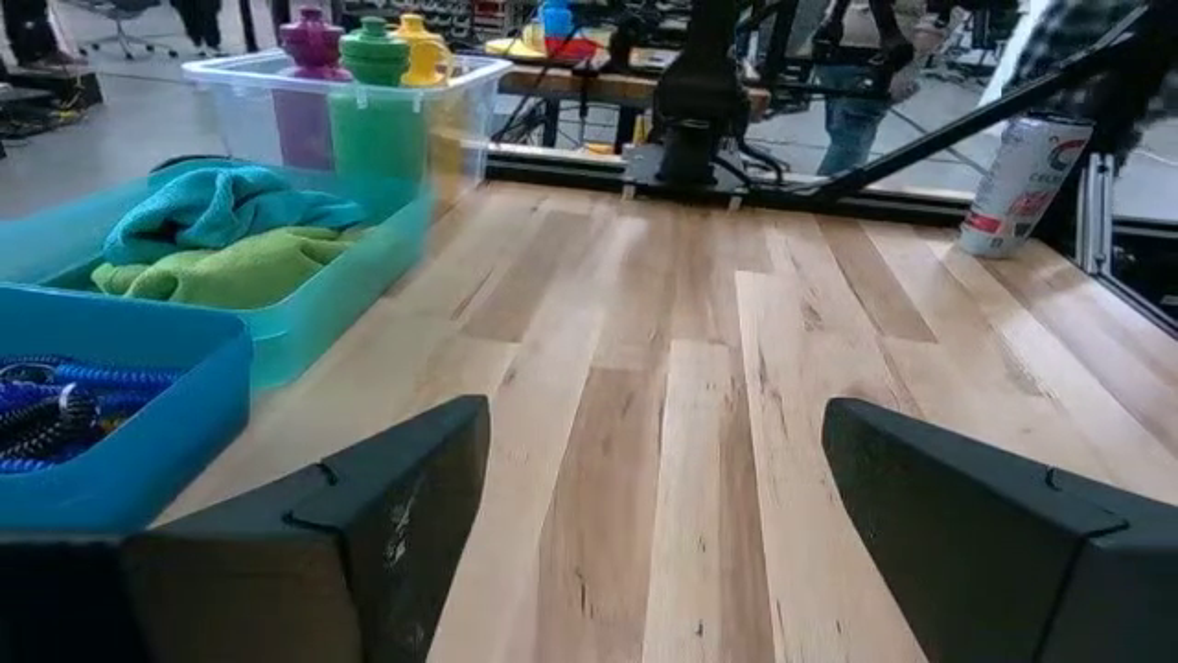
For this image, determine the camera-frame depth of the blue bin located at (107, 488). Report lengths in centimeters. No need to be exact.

About 25 cm.

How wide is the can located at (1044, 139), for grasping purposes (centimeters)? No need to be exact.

About 8 cm.

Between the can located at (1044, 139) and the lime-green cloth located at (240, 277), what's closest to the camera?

The lime-green cloth.

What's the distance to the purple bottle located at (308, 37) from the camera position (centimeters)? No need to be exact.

About 58 cm.

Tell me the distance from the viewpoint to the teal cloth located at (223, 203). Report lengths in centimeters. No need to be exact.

About 45 cm.

